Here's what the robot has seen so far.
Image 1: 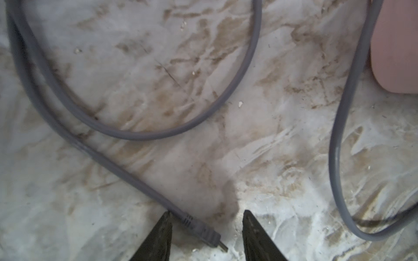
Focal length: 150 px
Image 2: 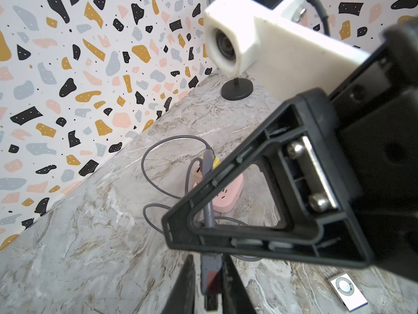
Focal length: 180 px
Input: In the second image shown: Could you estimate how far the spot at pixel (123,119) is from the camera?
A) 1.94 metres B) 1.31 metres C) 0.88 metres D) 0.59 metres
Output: D) 0.59 metres
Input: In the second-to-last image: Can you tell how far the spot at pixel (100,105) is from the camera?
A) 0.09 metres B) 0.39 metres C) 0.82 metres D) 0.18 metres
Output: A) 0.09 metres
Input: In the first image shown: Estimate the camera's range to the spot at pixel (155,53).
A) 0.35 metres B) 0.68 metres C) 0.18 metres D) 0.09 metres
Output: D) 0.09 metres
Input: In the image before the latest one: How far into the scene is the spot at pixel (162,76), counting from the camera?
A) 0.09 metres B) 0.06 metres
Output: A) 0.09 metres
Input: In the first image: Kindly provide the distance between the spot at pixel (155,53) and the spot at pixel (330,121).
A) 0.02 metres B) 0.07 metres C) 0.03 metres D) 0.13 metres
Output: D) 0.13 metres
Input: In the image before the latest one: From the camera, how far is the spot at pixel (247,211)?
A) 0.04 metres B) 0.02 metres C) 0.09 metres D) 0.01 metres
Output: C) 0.09 metres
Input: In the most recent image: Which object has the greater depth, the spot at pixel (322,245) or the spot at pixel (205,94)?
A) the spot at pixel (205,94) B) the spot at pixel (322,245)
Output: A) the spot at pixel (205,94)
